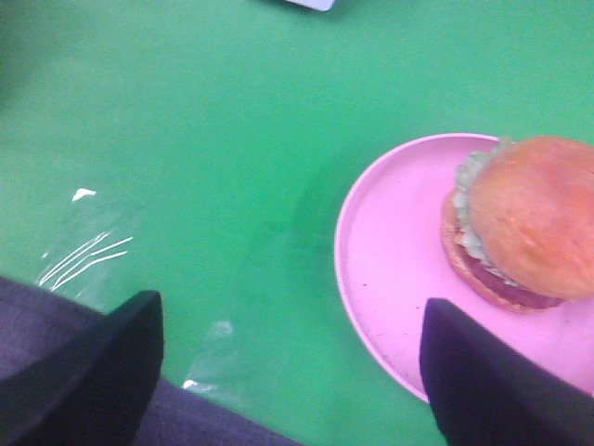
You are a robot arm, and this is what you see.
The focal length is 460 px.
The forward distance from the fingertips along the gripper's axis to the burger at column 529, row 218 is 13.0cm.
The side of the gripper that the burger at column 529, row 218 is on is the right.
